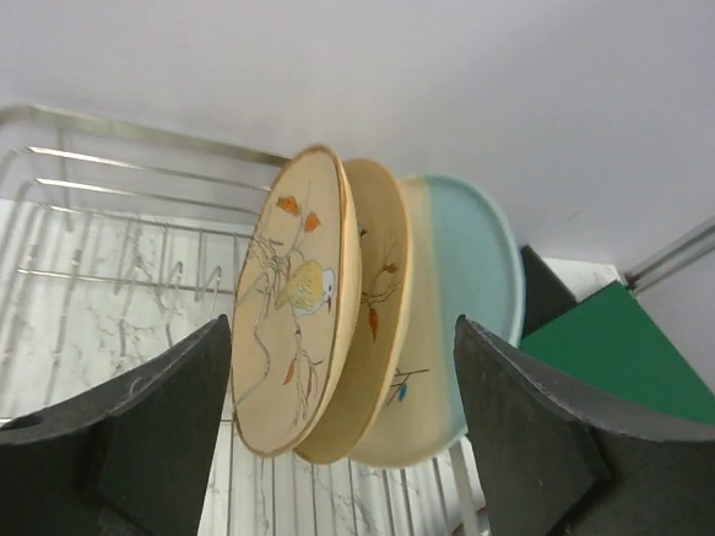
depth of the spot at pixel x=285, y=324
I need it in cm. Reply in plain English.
From where the picture was taken, the spot at pixel x=285, y=324 is about 30.2 centimetres away.
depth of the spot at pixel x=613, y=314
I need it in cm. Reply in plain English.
From where the picture was taken, the spot at pixel x=613, y=314 is about 55.4 centimetres away.
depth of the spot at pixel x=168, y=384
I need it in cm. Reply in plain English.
From where the picture was taken, the spot at pixel x=168, y=384 is about 9.7 centimetres away.
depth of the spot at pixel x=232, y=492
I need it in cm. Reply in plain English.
From where the picture was taken, the spot at pixel x=232, y=492 is about 34.3 centimetres away.
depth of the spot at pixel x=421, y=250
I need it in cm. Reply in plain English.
From where the picture was taken, the spot at pixel x=421, y=250 is about 33.7 centimetres away.
